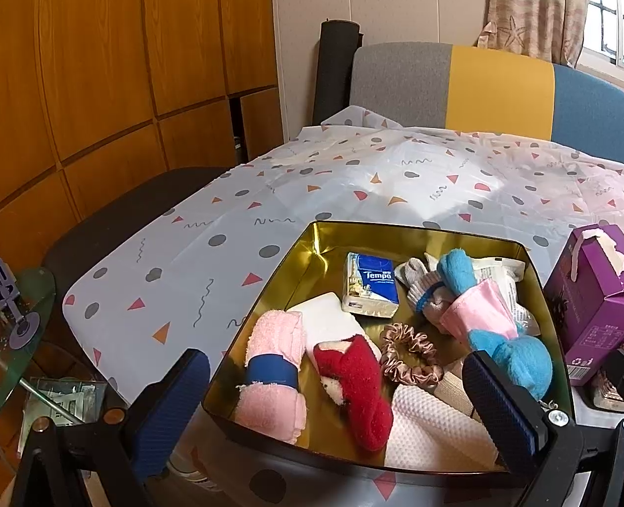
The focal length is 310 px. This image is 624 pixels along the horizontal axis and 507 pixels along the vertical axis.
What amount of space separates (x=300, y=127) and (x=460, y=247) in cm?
138.1

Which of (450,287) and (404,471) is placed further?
(450,287)

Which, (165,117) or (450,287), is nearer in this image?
(450,287)

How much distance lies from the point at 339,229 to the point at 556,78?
3.278 ft

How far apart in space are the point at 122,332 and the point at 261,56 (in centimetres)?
141.4

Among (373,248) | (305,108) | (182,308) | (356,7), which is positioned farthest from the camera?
(305,108)

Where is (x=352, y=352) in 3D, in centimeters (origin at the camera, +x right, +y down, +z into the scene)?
(2.9, 7.3, 21.2)

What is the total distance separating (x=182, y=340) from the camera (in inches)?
12.41

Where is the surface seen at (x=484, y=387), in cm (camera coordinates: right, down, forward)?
(5.7, 4.5, 8.2)

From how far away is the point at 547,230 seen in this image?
426mm

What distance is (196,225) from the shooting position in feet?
1.779

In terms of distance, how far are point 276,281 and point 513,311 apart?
0.813ft

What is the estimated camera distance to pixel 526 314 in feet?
0.815

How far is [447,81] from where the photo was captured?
85.6cm

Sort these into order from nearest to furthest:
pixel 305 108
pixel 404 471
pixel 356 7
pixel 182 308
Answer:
pixel 404 471
pixel 182 308
pixel 356 7
pixel 305 108

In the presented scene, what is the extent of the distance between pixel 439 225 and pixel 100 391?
84.6 centimetres

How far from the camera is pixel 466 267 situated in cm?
24.2

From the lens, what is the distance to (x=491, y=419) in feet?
0.241

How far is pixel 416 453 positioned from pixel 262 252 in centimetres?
33.8

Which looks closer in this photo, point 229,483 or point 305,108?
point 229,483

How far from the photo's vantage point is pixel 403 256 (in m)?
0.385

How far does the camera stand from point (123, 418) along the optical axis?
63mm

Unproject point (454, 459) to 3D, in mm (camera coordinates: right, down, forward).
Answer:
(104, 156, 171)
